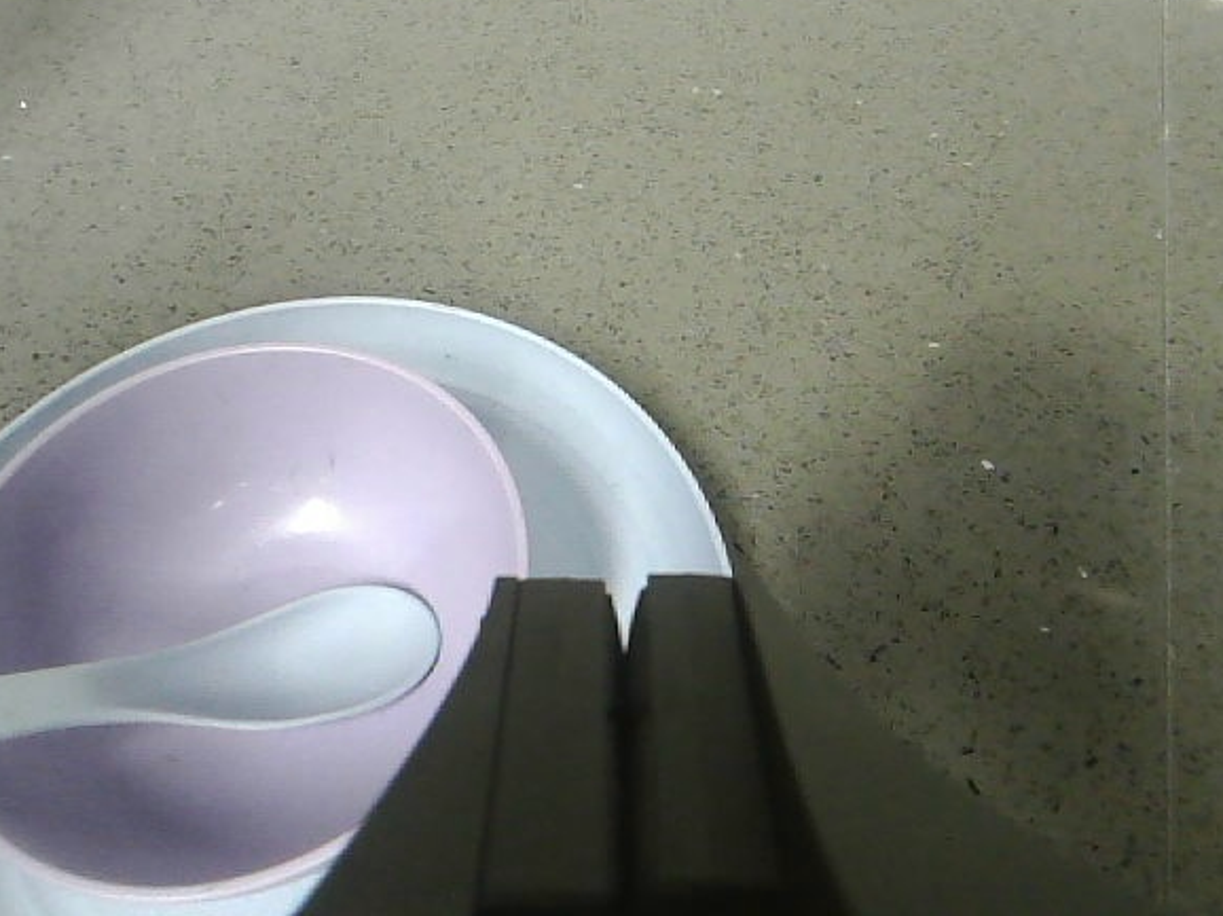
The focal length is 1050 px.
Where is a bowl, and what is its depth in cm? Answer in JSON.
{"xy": [231, 483], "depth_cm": 29.3}
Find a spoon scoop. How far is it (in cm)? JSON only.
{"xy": [339, 652], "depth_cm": 27.7}
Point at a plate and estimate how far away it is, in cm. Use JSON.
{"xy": [616, 508], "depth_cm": 30.8}
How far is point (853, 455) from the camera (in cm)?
33.8
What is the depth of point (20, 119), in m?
0.427
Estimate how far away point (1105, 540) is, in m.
0.323
